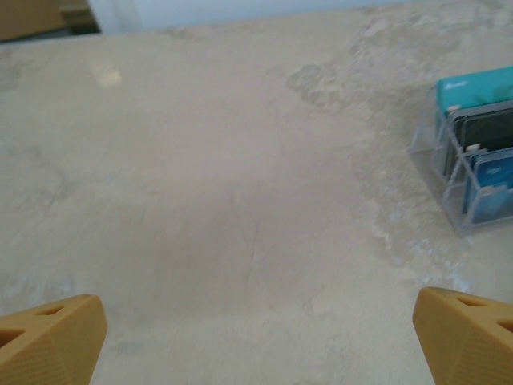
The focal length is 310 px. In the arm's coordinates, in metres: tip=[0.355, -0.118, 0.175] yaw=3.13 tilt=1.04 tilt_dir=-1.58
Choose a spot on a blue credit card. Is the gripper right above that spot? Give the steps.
Blue credit card: pixel (492, 166)
Spot straight below the gripper: (255, 357)
Gap right in the picture: about 0.190 m
Gap up in the picture: about 0.133 m
Picture right, in the arm's axes = (cos(yaw), sin(yaw)) = (cos(3.13), sin(3.13)) = (-1.000, 0.012)
Picture up, in the arm's axes = (-sin(yaw), cos(yaw)) = (-0.012, -1.000)
Move = gap right * picture right + gap up * picture up = 0.190 * (-1.000, 0.012) + 0.133 * (-0.012, -1.000) = (-0.192, -0.131) m
New position = tip + move = (0.355, -0.118) + (-0.192, -0.131) = (0.163, -0.249) m
Length of the move = sqrt((-0.192)^2 + (-0.131)^2) = 0.232 m
Lined up (within 0.02 m)? 0.232 >= 0.02, so no
